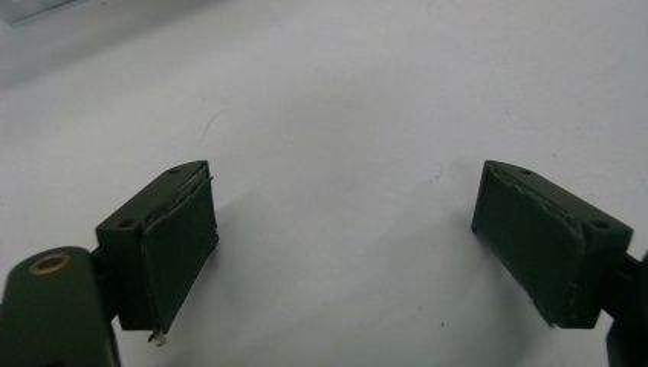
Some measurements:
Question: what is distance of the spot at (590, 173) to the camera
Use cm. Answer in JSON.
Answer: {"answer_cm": 11.2}

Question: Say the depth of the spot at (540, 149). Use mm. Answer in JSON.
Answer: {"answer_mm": 116}

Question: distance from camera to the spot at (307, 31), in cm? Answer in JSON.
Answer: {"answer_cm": 14.5}

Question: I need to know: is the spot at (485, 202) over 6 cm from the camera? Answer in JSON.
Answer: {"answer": true}

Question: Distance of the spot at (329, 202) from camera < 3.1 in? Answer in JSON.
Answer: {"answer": false}

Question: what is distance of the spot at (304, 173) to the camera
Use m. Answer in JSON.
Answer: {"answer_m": 0.113}

